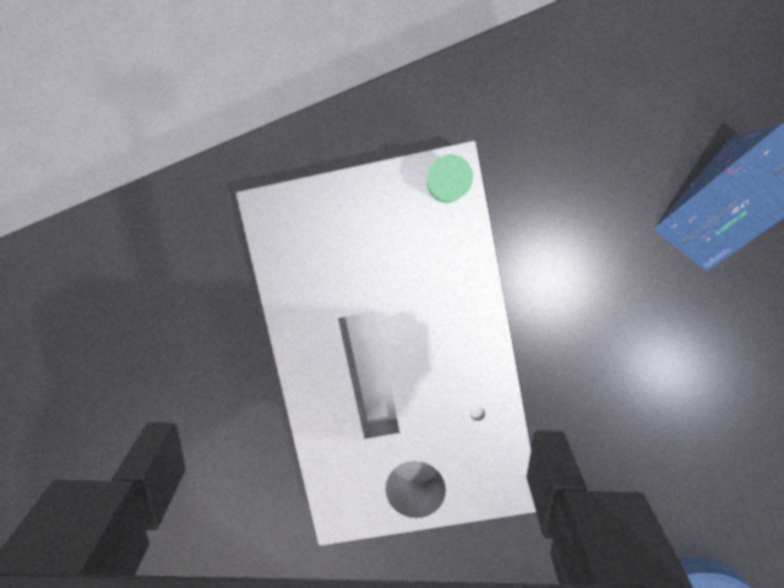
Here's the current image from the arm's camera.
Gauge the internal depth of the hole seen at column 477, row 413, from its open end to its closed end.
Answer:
about 0.6 cm
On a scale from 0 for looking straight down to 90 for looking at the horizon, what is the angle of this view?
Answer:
about 8 deg
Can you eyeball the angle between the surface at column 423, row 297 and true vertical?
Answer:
about 90 deg
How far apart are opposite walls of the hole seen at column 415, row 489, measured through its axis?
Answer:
about 3.6 cm
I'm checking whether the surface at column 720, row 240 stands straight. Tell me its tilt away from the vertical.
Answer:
about 56 deg
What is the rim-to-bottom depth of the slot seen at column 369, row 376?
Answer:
about 2.5 cm
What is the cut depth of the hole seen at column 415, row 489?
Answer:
about 4.4 cm
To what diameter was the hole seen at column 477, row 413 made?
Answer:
about 0.9 cm
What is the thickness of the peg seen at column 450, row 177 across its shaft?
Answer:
about 2.1 cm
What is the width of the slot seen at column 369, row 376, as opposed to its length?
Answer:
about 2.2 cm
